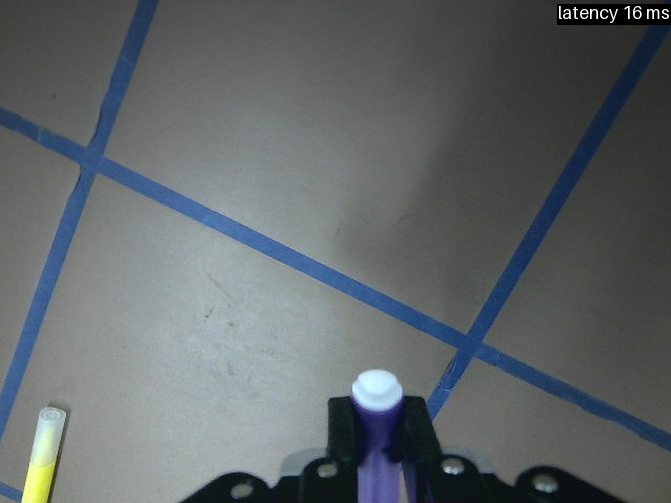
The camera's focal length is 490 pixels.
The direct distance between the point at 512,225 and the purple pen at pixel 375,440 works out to 7in.
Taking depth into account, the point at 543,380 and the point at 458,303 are 3in apart.
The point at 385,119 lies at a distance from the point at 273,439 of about 8in.
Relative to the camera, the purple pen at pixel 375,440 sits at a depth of 5in.
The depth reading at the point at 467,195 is 10in.
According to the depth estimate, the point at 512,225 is 11in from the camera.
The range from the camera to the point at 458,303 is 11in.
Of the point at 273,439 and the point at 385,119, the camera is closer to the point at 385,119.
